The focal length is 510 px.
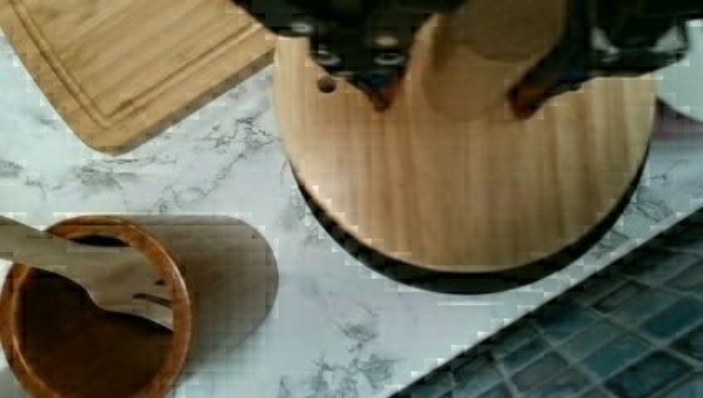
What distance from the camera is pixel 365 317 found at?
359 mm

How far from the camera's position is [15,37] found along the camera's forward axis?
37.1 centimetres

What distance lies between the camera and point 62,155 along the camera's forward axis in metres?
0.384

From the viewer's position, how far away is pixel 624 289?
0.321m

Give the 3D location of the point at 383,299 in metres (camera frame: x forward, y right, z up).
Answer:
(0.358, 0.017, -0.074)

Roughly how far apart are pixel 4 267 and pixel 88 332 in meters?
0.167

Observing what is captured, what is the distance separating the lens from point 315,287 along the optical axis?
1.189 ft

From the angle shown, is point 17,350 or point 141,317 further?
point 141,317

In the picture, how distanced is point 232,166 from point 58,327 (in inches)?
6.16

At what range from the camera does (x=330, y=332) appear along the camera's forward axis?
1.182ft

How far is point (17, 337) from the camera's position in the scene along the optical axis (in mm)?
226

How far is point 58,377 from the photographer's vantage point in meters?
0.233

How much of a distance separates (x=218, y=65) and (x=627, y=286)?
307mm

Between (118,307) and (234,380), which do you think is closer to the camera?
(118,307)

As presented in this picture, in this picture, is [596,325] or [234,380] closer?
[596,325]

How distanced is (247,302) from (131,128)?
0.511ft

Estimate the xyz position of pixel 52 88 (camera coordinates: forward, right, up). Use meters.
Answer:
(0.367, -0.220, 0.075)

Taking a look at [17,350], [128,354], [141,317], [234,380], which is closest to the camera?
[17,350]

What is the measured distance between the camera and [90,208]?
1.248 ft

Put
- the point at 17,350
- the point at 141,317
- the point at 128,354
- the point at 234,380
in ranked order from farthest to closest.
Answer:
the point at 234,380, the point at 141,317, the point at 128,354, the point at 17,350

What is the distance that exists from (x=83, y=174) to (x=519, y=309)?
12.98 inches

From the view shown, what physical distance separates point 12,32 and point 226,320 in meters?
0.281

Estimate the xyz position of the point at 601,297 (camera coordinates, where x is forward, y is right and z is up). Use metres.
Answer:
(0.329, 0.155, -0.067)
